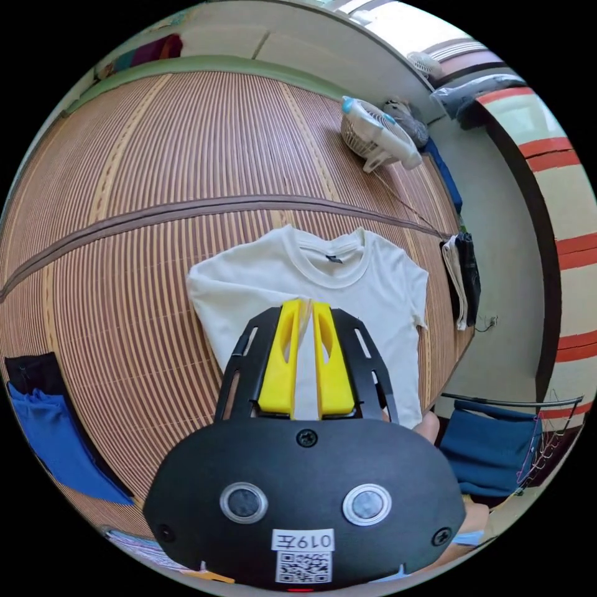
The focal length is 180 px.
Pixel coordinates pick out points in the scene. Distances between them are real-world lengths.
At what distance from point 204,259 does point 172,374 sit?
0.240m

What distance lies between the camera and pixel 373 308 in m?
0.515

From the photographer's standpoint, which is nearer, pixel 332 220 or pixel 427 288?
pixel 332 220

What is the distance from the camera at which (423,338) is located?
69.3cm

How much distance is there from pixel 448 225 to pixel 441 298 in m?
0.852

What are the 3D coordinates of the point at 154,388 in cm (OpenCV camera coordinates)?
(-29.2, 16.9, 25.2)

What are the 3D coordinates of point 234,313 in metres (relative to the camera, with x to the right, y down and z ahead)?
(-0.125, 0.017, 0.320)

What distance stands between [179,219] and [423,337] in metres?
0.980

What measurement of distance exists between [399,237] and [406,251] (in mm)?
70

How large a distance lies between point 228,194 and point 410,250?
0.752m

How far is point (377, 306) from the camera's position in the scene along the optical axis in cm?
52.5

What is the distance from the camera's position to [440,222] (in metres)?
1.019

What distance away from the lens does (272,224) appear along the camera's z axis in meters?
0.389

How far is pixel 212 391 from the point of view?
305 mm

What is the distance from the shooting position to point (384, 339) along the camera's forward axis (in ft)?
1.766

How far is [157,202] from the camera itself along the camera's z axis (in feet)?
0.888

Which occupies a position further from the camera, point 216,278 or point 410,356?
point 410,356

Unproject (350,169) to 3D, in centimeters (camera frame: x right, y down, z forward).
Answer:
(20.3, -54.9, 57.2)

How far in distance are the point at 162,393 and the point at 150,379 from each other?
3.8cm

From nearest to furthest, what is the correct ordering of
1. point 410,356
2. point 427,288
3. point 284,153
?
point 284,153 → point 410,356 → point 427,288

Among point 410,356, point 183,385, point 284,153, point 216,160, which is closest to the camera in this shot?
point 183,385

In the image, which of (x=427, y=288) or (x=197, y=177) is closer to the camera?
(x=197, y=177)

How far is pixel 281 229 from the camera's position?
360 mm
